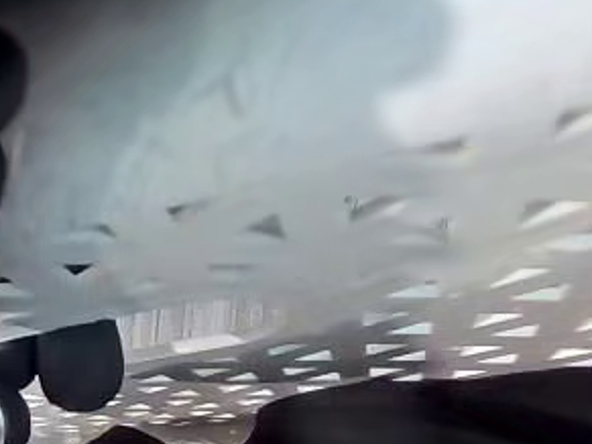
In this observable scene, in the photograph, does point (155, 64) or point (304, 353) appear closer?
point (155, 64)

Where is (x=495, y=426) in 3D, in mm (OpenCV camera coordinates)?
(45, 48, 157)

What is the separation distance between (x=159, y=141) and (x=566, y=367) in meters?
0.139

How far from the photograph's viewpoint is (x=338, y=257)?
0.296 ft

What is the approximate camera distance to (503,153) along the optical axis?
71mm

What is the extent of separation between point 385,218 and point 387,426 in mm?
77

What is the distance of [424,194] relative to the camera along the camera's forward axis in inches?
3.02

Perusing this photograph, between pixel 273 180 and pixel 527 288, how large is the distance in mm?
59

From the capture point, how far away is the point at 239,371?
147mm

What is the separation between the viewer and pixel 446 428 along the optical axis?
142 millimetres

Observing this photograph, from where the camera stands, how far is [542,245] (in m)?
0.095

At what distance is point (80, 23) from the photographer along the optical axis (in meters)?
0.055

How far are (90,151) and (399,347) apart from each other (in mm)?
92

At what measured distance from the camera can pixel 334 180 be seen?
0.072 metres

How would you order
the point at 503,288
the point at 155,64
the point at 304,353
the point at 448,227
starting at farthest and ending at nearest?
the point at 304,353
the point at 503,288
the point at 448,227
the point at 155,64

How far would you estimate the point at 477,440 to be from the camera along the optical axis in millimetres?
139

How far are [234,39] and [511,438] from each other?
0.413ft

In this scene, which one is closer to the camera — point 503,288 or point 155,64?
point 155,64

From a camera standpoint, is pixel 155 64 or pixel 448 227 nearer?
pixel 155 64

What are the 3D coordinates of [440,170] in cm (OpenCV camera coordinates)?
(1.5, -0.5, 7.2)

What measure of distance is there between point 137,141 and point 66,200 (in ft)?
0.043

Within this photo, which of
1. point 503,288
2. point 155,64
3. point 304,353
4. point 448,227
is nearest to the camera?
point 155,64

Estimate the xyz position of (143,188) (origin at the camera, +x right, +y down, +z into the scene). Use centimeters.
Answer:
(-1.8, -0.4, 7.0)
